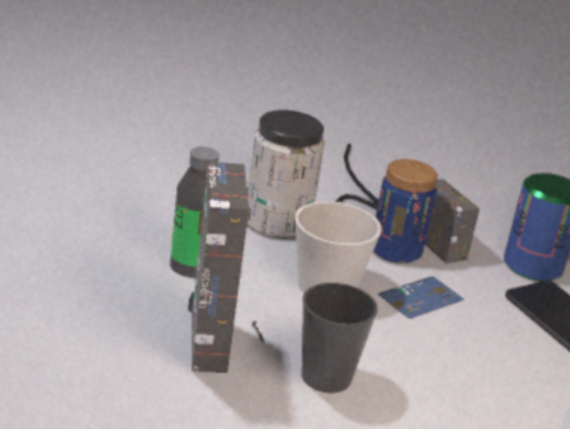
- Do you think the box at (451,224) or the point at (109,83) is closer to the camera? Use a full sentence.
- In the comparison between the box at (451,224) and the point at (109,83), the closer to the camera is the box at (451,224).
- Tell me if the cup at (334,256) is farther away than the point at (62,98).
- No
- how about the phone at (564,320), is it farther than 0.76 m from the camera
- Yes
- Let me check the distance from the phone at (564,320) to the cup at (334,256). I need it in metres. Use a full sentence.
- The distance from the phone at (564,320) to the cup at (334,256) is 0.27 m.
